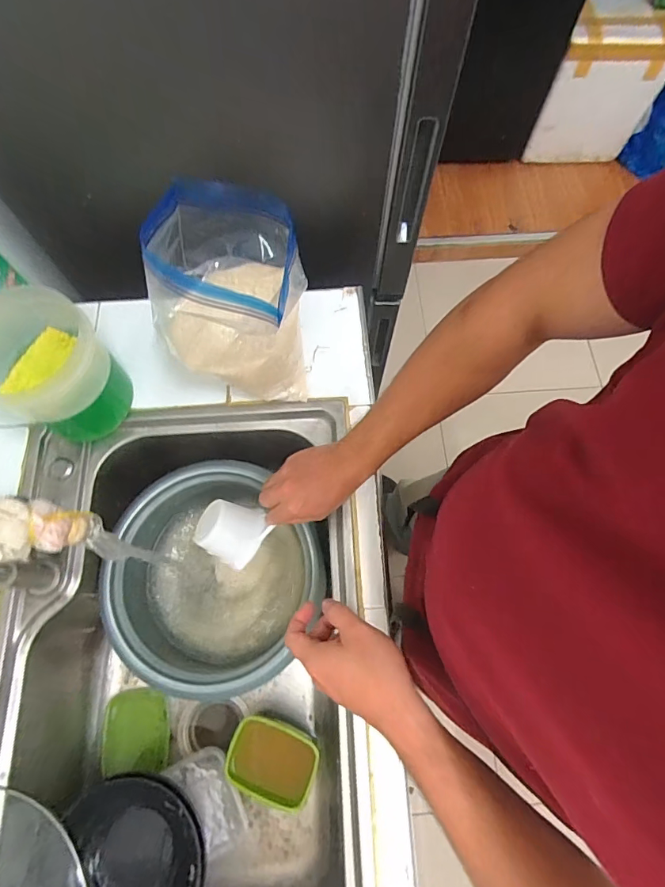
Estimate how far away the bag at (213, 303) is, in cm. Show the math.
Opposite edges: (238, 186), (238, 394)
Real size ~ 24.9 cm
Size in pixels = 394 - 186 = 208 px
Focal length ~ 450 px
Depth = focal length * real size / size in pixels = 450 * 24.9 / 208 = 53.9 cm
